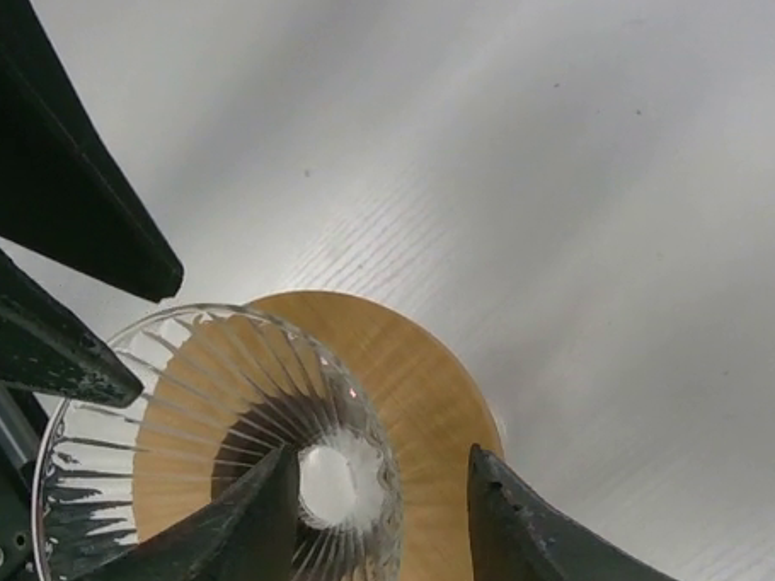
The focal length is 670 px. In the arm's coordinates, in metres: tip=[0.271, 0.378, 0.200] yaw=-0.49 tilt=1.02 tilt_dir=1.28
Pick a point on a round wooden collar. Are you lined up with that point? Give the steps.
Round wooden collar: pixel (431, 409)
Where the gripper would land if lowered vertically: (424, 461)
Error right in the image ≈ 0.002 m
Error up in the image ≈ 0.015 m
Image right, in the arm's axes = (cos(yaw), sin(yaw)) = (cos(-0.49), sin(-0.49)) = (0.882, -0.471)
Image up, in the arm's axes = (-sin(yaw), cos(yaw)) = (0.471, 0.882)
Move = error right · image right + error up · image up = 0.002 · (0.882, -0.471) + 0.015 · (0.471, 0.882) = (0.009, 0.012) m
New position = tip + move = (0.271, 0.378) + (0.009, 0.012) = (0.280, 0.390) m
Length of the move = √(0.009² + 0.012²) = 0.015 m
Lined up (within 0.02 m)? 0.015 < 0.02, so yes
